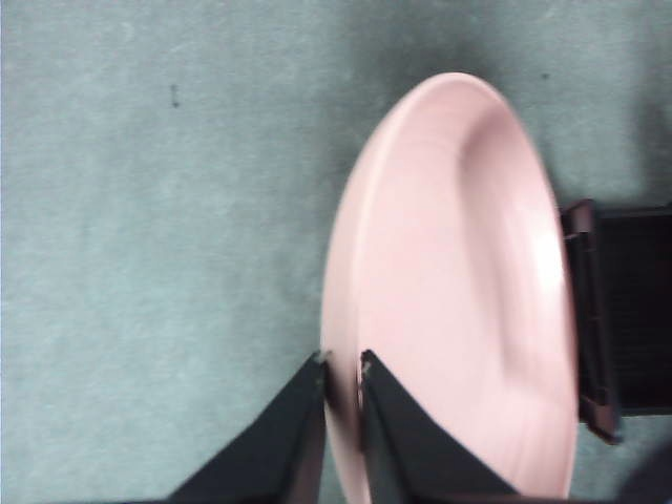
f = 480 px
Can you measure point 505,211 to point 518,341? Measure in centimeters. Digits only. 6.6
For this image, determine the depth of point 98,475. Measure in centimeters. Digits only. 29.6
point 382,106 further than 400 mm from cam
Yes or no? no
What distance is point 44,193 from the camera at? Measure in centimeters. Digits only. 31.8
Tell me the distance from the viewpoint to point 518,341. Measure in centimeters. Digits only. 24.3
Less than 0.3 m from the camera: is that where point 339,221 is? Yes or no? yes
